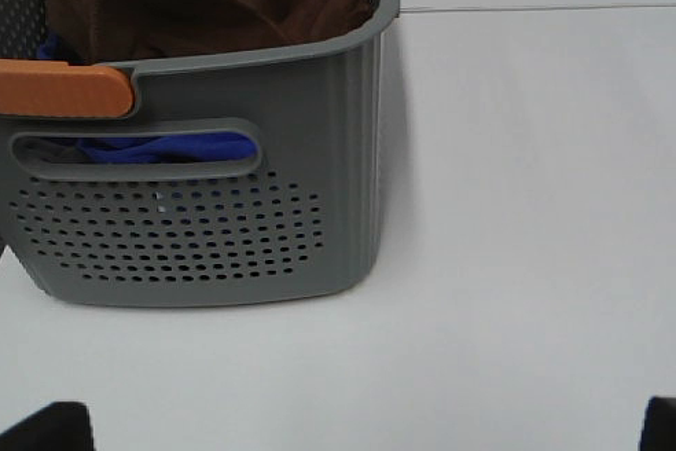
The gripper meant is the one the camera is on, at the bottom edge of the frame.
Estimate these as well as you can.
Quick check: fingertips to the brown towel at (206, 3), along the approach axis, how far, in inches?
16.6

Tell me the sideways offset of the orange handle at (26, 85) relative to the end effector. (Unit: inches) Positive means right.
-5.7

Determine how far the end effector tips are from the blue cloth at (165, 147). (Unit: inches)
10.5

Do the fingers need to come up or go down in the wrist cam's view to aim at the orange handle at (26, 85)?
up

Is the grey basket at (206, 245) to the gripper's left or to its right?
left

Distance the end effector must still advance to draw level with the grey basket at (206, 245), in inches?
10.8

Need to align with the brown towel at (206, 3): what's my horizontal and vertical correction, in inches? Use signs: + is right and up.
-4.3, 3.0

